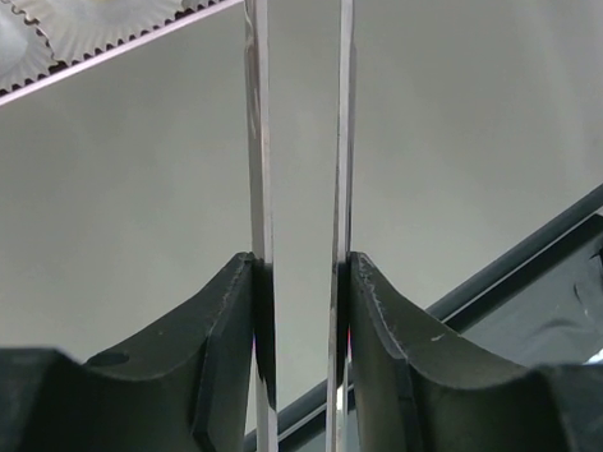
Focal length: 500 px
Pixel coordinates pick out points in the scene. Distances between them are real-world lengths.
Q: What is the direct line distance between point (543, 102) and point (130, 104)? Roughly is fine.
A: 0.25m.
Q: Could you estimate how far point (130, 104) is from the camera? Roughly is fine.
A: 0.23m.
Q: Does point (543, 102) or point (290, 102) sit farther from the camera?
A: Point (543, 102).
Q: Depth ordering question: point (334, 21) in front of point (409, 234) relative to the camera?
A: Yes.
Q: Depth to point (293, 335), please. Roughly is fine.
A: 0.33m.
Q: What's the 3D distance point (334, 21) to point (409, 234)? Roughly is fine.
A: 0.14m.
Q: what is distance of point (510, 105) to the camera
Roughly is fine.
A: 0.30m.
